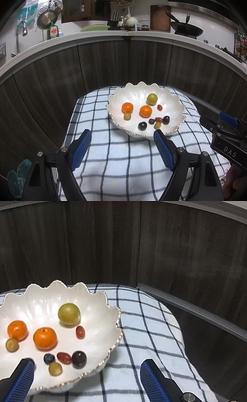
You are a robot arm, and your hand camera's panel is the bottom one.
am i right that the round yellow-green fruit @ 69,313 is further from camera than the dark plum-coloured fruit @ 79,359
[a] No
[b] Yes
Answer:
[b] Yes
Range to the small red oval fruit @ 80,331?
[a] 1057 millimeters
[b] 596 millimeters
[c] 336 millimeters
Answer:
[c] 336 millimeters
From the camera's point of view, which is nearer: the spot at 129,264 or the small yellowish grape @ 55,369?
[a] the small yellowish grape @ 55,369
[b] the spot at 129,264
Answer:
[a] the small yellowish grape @ 55,369
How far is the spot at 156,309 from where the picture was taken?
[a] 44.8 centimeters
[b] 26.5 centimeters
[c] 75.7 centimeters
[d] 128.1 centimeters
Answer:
[a] 44.8 centimeters
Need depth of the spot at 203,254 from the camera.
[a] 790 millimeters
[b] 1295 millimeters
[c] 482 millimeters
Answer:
[c] 482 millimeters
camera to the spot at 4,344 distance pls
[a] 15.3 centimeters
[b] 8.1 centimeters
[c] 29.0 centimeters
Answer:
[c] 29.0 centimeters
